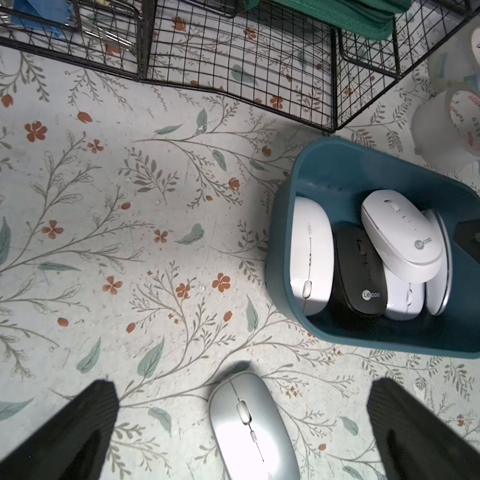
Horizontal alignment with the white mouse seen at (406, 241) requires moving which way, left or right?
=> Looks like right.
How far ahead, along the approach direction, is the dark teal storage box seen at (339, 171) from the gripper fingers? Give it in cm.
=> Around 21.2 centimeters forward.
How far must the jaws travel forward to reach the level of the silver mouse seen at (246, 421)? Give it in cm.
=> Approximately 6.9 centimeters.
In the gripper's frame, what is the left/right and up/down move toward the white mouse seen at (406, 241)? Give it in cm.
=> It's 16.2 centimeters right and 3.0 centimeters down in the gripper's frame.
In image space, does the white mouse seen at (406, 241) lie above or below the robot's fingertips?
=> In the 2D image, the white mouse seen at (406, 241) is above the robot's fingertips.
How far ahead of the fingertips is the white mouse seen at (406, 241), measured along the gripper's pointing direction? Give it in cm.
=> Something like 16.9 centimeters.
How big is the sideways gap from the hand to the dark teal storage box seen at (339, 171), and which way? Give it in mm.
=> 103 millimeters right, more or less.
